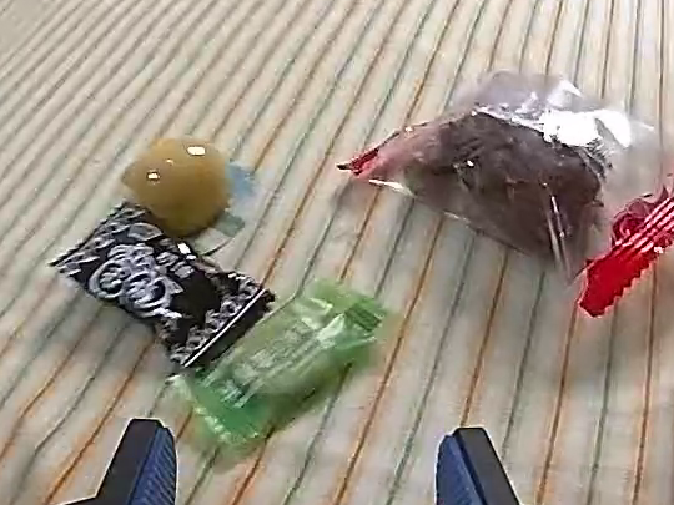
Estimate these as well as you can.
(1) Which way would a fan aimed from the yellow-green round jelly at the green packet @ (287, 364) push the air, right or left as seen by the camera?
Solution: Right
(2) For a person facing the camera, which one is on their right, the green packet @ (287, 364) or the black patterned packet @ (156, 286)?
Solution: The black patterned packet
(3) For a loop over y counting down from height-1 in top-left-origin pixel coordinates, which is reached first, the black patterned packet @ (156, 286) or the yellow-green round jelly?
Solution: The black patterned packet
